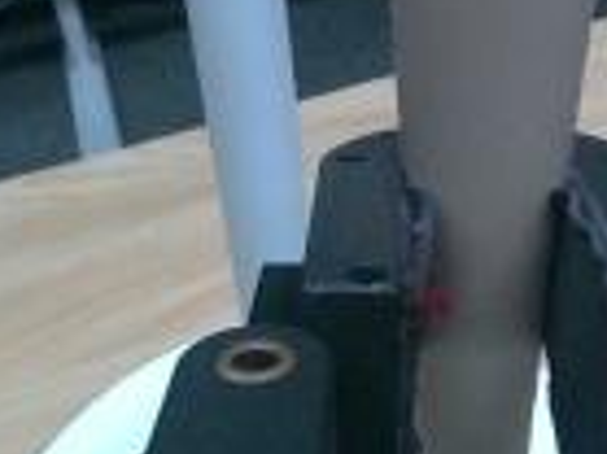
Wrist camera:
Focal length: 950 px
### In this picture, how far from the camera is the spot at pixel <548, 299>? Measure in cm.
Estimated at 9.7 cm.

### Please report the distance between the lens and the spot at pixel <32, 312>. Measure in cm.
Its depth is about 41.8 cm.

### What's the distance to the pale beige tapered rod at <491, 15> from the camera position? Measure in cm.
About 7.6 cm.

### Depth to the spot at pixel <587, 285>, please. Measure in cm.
Around 8.3 cm.

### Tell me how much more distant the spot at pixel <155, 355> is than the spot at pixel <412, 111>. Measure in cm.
Approximately 30.2 cm.

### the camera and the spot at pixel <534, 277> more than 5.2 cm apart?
yes

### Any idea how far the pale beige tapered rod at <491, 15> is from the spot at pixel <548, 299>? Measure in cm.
roughly 3.4 cm

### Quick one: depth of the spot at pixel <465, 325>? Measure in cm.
It's roughly 9.7 cm from the lens.

